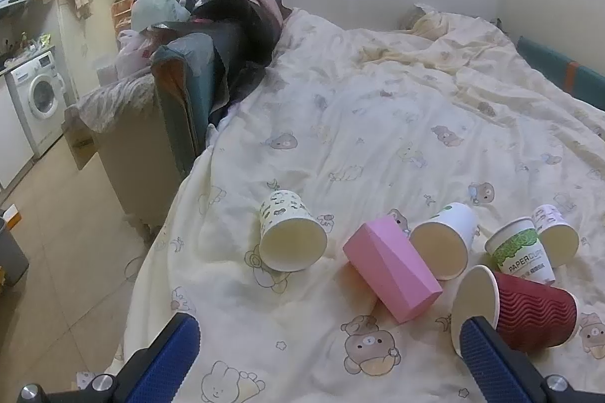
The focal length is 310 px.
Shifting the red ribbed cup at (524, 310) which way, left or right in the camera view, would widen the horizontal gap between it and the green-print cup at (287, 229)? right
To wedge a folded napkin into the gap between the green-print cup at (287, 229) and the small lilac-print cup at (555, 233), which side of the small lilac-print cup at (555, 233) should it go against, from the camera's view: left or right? left
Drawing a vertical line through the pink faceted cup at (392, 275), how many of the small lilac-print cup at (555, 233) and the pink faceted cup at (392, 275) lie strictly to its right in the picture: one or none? one
